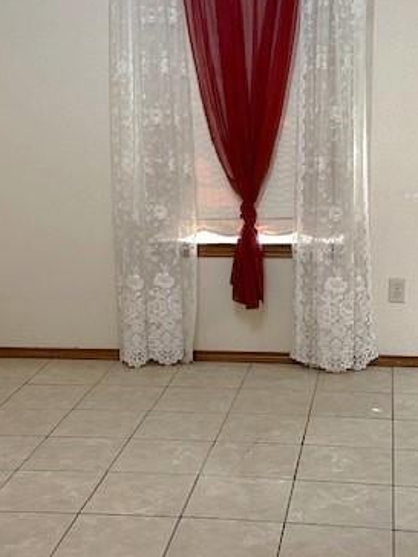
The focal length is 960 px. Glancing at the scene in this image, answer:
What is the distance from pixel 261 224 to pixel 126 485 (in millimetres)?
1622

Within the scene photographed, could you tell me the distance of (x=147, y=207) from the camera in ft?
14.6

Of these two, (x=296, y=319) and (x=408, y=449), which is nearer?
(x=408, y=449)

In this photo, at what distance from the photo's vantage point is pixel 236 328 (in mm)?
4603

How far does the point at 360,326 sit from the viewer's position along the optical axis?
441 centimetres

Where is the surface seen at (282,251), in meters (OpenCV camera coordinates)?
(0.34, -0.12, 4.46)

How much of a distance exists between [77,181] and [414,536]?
8.03ft

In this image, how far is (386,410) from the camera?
3.92 meters

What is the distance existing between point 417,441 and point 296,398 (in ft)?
2.16

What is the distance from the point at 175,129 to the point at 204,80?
10.0 inches

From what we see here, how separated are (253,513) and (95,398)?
1329 millimetres

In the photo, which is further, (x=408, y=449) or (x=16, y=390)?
(x=16, y=390)

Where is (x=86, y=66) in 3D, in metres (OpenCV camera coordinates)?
(-0.56, -0.97, 4.43)

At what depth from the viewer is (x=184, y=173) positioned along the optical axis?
440 cm

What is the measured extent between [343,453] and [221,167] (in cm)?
153

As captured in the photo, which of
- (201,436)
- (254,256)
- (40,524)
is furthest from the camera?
(254,256)

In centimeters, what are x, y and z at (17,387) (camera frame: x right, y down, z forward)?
(-87, 50, 436)

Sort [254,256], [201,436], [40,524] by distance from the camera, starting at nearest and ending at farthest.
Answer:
1. [40,524]
2. [201,436]
3. [254,256]

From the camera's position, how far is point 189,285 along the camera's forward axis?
4537mm

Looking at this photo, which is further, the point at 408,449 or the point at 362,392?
the point at 362,392

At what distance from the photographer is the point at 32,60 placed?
14.7 feet

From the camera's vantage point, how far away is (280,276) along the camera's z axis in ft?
14.8

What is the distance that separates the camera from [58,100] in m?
4.49
